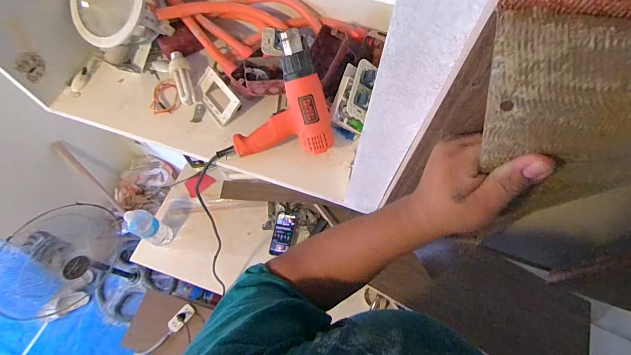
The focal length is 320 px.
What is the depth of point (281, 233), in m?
1.179
